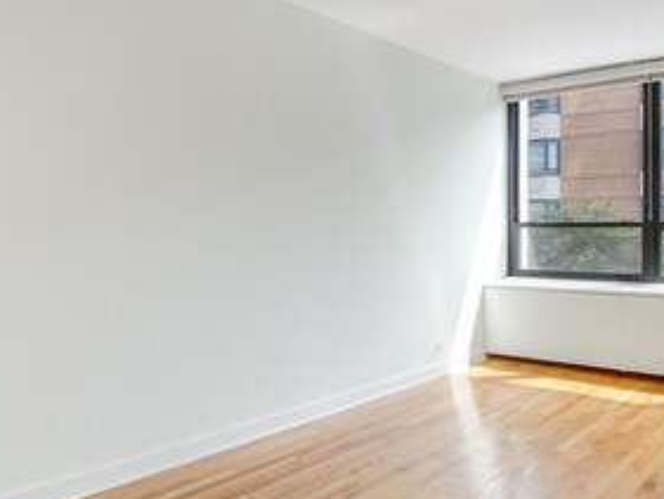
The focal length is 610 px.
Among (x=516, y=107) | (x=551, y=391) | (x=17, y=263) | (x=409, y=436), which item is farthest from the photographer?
(x=516, y=107)

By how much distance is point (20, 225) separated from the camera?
3.02m

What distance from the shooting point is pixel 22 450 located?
3.05 metres

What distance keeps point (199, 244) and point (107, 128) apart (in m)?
0.71

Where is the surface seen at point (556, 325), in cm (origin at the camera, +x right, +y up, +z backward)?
(191, -65, -491)

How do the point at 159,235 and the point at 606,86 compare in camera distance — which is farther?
the point at 606,86

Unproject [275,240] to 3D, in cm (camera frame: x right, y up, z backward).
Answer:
(-28, 6, -385)

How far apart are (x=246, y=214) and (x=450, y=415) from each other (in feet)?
5.73

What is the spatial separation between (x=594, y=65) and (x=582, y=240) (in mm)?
1527

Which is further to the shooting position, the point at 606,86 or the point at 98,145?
the point at 606,86

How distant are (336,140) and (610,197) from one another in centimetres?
248

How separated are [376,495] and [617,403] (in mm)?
1931

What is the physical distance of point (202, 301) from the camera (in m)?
3.56

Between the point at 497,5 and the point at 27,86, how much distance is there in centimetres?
243

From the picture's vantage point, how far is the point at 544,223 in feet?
17.7

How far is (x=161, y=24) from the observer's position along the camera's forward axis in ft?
11.1

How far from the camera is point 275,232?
3.85 m

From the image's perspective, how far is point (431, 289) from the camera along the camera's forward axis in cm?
482

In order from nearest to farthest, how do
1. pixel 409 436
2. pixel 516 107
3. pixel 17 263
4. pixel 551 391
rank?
1. pixel 17 263
2. pixel 409 436
3. pixel 551 391
4. pixel 516 107

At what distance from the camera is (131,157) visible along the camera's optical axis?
3308mm

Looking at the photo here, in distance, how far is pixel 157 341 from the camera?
3.41 metres

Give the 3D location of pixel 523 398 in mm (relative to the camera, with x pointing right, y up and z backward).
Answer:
(1342, -1041, -4090)
